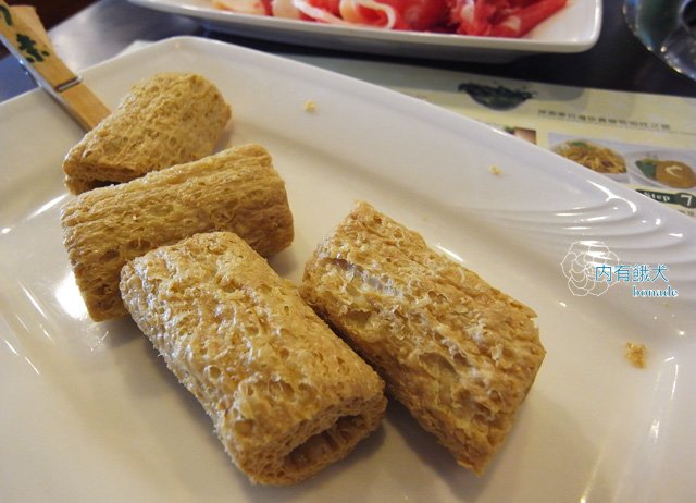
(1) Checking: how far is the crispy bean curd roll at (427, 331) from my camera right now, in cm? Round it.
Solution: around 11 cm
